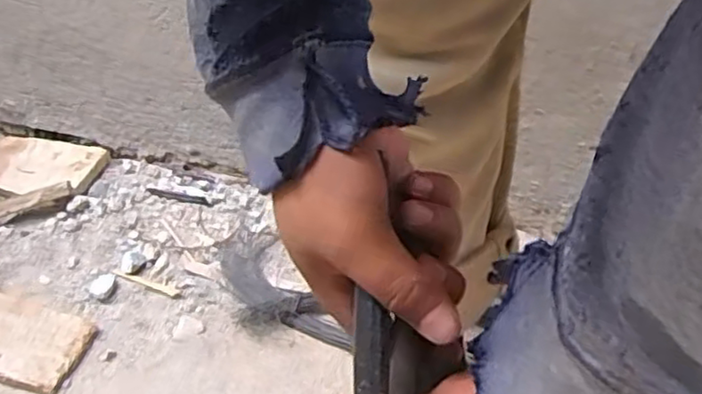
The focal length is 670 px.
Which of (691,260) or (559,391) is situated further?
(559,391)

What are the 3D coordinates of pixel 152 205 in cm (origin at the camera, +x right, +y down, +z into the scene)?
(-26.4, 1.1, 86.4)

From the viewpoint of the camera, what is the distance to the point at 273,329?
716mm

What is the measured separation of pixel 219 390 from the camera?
0.659 meters

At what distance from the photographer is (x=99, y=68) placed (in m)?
0.846

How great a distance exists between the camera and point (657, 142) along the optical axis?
0.651 feet

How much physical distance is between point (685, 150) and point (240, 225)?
68.7cm

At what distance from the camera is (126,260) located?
77.3 centimetres

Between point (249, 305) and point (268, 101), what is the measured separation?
0.494 m

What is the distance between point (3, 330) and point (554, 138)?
639 millimetres

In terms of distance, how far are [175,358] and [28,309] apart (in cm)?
17.3

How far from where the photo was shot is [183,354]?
68.7 centimetres

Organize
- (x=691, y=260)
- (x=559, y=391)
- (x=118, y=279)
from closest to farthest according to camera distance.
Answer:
(x=691, y=260), (x=559, y=391), (x=118, y=279)

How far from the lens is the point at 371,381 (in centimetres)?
26.7

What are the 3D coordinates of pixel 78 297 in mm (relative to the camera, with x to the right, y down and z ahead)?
(-306, 112, 733)

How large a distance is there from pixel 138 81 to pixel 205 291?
0.299m

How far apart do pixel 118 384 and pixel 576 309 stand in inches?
21.72

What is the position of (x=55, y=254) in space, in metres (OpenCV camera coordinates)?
(-0.361, 0.070, 0.792)

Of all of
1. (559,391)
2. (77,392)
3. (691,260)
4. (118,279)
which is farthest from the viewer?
(118,279)

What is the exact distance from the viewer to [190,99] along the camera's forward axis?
2.747 feet

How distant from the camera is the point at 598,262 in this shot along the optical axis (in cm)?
21.3

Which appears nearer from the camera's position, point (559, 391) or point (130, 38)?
point (559, 391)
